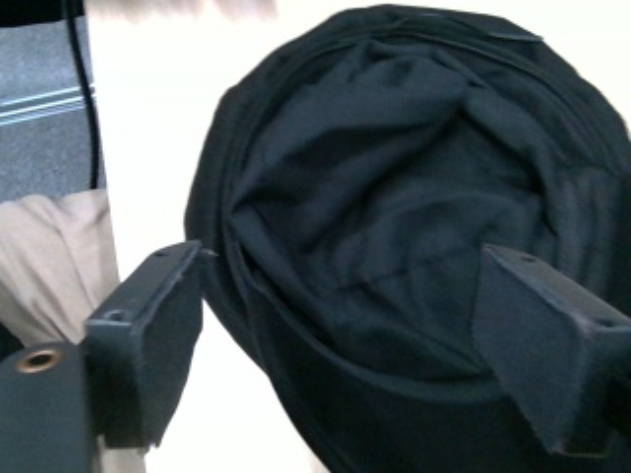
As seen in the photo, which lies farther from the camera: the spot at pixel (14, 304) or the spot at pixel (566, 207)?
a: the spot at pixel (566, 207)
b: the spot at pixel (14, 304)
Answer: b
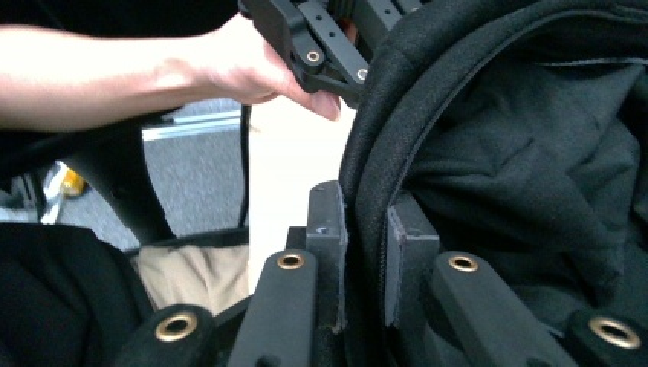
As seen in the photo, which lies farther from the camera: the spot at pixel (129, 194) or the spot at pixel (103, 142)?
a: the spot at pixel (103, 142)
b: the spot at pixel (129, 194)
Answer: b
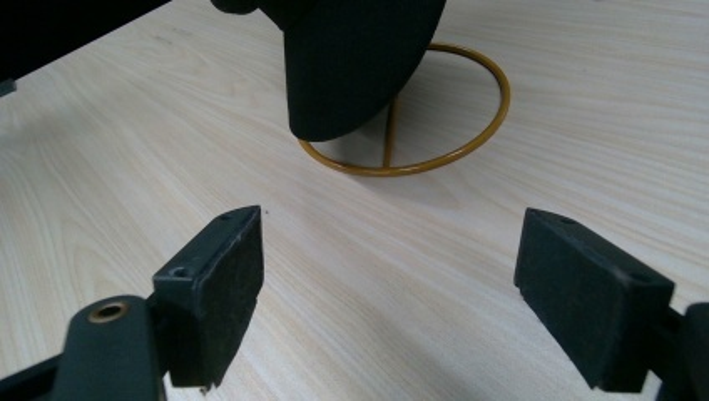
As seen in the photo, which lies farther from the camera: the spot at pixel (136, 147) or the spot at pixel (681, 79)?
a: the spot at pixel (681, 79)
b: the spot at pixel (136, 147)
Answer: b
